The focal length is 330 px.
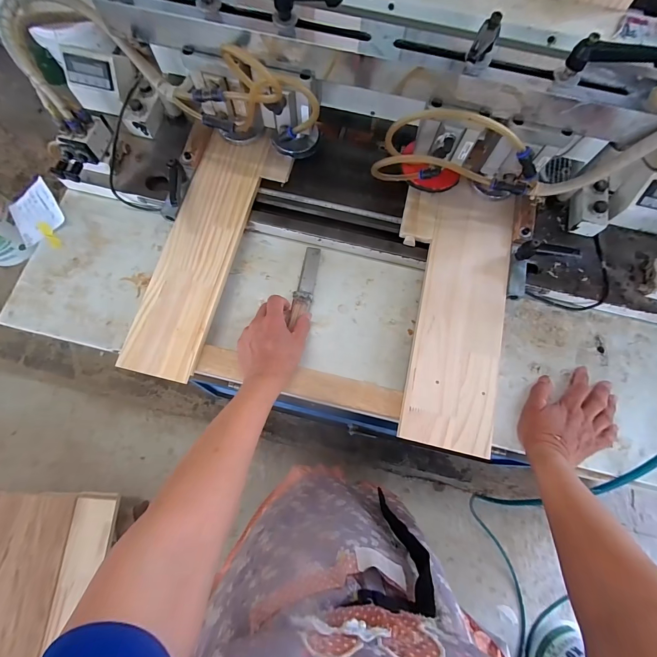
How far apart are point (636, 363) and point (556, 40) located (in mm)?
462

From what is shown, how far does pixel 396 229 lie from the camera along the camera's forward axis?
0.524 meters

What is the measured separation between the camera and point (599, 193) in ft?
1.674

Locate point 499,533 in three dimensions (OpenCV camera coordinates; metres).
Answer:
(0.601, 0.721, 1.149)

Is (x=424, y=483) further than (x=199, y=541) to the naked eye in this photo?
Yes

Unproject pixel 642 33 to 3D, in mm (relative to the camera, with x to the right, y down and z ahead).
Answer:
(375, -352, 391)

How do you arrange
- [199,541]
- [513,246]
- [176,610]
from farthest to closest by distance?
[513,246], [199,541], [176,610]

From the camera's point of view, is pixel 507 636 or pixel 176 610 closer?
pixel 176 610

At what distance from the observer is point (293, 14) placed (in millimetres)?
386

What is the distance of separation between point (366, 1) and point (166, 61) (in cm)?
35.5

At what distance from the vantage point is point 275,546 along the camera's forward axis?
1.465 feet

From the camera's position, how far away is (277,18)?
1.284 ft

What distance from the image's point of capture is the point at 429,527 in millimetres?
1145

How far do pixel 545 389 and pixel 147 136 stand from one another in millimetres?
759

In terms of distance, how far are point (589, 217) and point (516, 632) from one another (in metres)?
1.330

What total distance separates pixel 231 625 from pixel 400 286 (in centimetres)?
47.2

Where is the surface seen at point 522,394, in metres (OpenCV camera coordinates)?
(0.289, 0.098, 0.486)

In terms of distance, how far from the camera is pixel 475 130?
42.1 cm

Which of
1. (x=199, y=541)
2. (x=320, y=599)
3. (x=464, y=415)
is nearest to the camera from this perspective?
(x=199, y=541)

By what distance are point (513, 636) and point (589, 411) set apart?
1133mm

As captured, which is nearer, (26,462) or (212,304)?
(212,304)

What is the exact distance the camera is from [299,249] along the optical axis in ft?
1.759

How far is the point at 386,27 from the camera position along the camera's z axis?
1.282 ft
